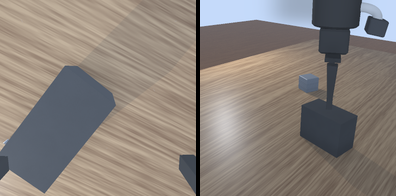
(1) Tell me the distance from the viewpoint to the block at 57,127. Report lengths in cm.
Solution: About 16.5 cm.
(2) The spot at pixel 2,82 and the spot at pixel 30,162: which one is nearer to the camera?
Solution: The spot at pixel 30,162 is nearer the lens.
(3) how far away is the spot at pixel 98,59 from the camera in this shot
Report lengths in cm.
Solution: It's roughly 22.8 cm from the lens.
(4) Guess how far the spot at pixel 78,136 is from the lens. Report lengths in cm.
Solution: Maybe 16.6 cm.
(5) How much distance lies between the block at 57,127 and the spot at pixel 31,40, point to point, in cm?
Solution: 11.8 cm
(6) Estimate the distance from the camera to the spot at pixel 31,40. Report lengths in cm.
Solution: Roughly 22.7 cm.
